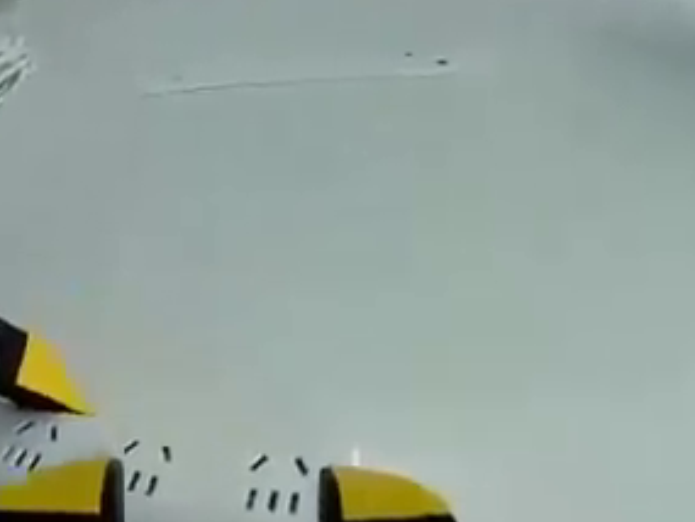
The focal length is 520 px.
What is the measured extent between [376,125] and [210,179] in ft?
0.389

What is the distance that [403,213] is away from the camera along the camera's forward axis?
0.277 meters

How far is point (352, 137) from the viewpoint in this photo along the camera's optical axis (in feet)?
1.087

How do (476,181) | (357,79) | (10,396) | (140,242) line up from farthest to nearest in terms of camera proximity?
1. (357,79)
2. (476,181)
3. (140,242)
4. (10,396)

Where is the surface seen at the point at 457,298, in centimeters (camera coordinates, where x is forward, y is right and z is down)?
(23.6, 5.1, 1.7)

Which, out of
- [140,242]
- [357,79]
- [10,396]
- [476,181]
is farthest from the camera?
[357,79]

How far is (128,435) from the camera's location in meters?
0.184

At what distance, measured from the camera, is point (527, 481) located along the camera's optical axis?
17.4 cm

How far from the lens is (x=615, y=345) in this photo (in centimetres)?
21.5

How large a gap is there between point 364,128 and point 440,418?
20.9 cm

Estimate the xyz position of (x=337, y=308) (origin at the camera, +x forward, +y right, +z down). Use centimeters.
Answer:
(23.3, -0.4, 2.1)

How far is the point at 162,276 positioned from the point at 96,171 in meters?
0.124

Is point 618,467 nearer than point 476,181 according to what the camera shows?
Yes

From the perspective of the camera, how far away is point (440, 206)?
0.923 feet

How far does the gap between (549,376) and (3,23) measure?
0.930m

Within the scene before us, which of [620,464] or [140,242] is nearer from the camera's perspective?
[620,464]

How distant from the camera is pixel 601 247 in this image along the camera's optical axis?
258mm

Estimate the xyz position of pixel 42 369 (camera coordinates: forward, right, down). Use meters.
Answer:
(0.173, -0.117, 0.044)

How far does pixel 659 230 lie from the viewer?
26.8 cm

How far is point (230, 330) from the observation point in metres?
0.224

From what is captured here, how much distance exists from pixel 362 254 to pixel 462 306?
0.057 metres

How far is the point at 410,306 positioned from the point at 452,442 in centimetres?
6.9
